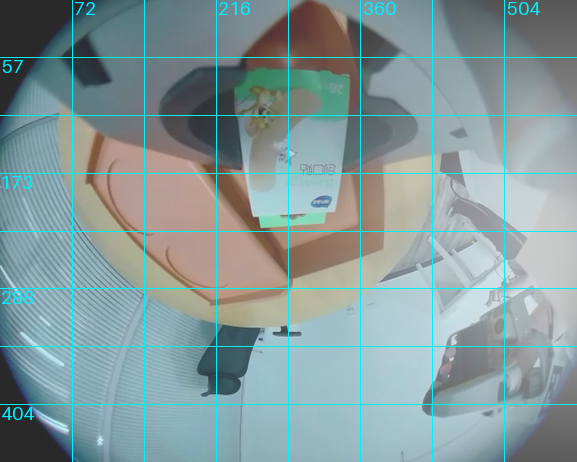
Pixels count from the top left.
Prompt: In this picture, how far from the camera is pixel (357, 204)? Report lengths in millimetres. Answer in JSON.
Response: {"answer_mm": 171}

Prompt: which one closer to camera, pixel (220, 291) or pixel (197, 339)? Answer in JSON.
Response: {"answer": "pixel (220, 291)"}

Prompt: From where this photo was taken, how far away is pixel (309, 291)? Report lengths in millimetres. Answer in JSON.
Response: {"answer_mm": 311}

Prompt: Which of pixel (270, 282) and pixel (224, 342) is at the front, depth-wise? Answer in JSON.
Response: {"answer": "pixel (270, 282)"}

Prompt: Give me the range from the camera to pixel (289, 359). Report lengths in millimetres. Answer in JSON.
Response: {"answer_mm": 1167}

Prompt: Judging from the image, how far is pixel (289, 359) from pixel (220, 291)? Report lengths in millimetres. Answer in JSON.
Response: {"answer_mm": 1615}

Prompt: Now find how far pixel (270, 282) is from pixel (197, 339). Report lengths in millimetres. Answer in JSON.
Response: {"answer_mm": 1074}

